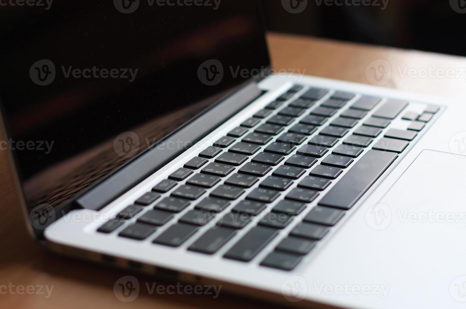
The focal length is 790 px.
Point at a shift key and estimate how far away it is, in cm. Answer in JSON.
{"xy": [251, 244], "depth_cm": 46.6}
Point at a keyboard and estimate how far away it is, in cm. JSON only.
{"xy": [276, 177], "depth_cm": 53.8}
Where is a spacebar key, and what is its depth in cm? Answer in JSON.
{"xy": [359, 179], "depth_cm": 53.7}
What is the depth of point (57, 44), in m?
0.501
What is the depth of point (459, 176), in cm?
54.4
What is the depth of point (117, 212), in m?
0.506
